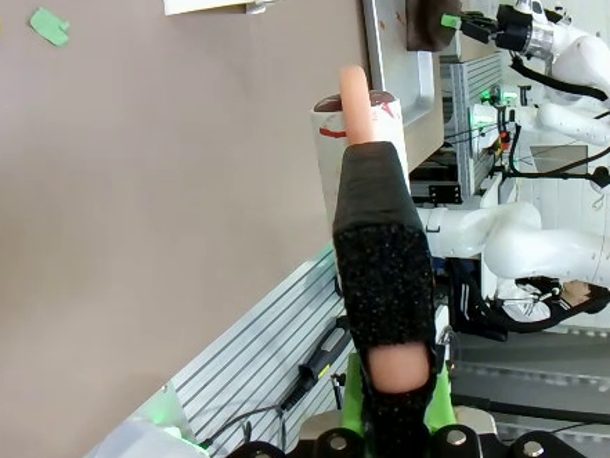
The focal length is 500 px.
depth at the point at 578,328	3.91 m.
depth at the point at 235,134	0.54 m.
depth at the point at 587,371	3.47 m.
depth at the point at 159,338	0.47 m.
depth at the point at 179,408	0.67 m.
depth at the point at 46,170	0.35 m.
